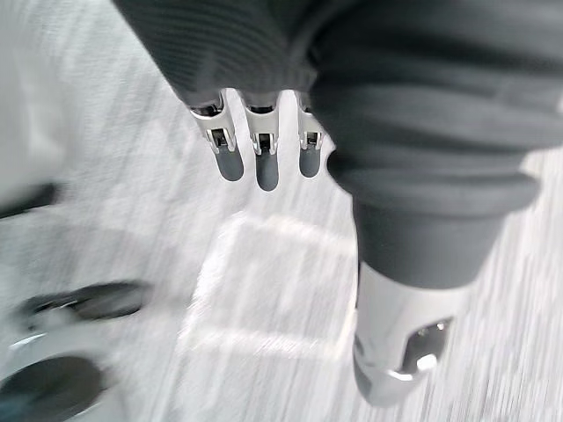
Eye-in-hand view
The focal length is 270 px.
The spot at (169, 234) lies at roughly 543 millimeters from the camera.
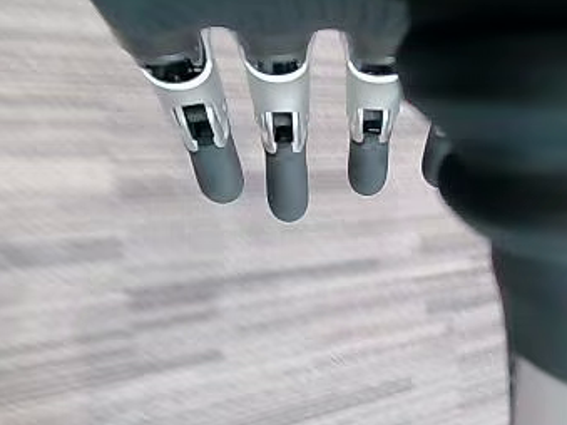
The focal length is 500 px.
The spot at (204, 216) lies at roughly 587 millimeters from the camera.
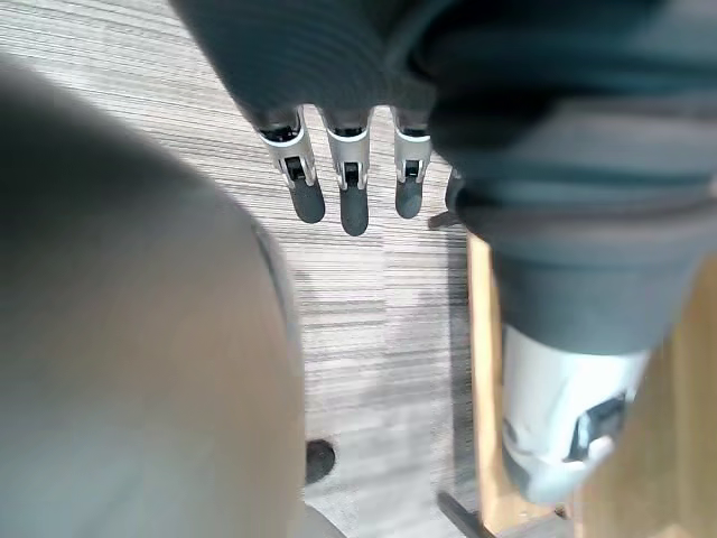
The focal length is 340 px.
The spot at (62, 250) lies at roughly 117 millimeters from the camera.
